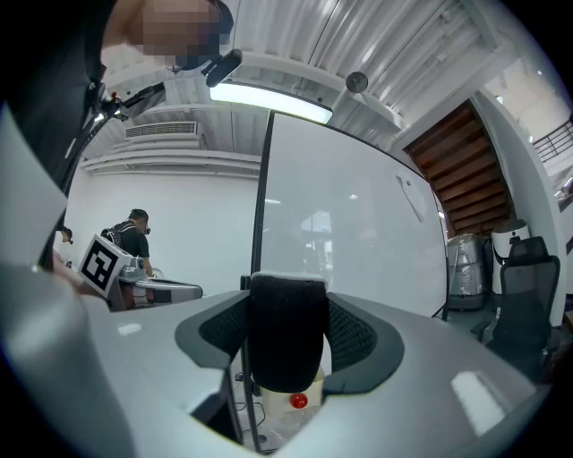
distance from camera to pixel (405, 185)? Use metres. No need to be exact. Format: JSON
Answer: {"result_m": 0.6}
If you measured straight from pixel (218, 221) to pixel (164, 256) with a ruler, what would you get? Use metres. No need to be exact. Format: JSON
Answer: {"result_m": 1.0}
What depth does the camera see pixel (218, 221) at? Use metres. No need to be exact. Format: JSON
Answer: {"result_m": 2.0}
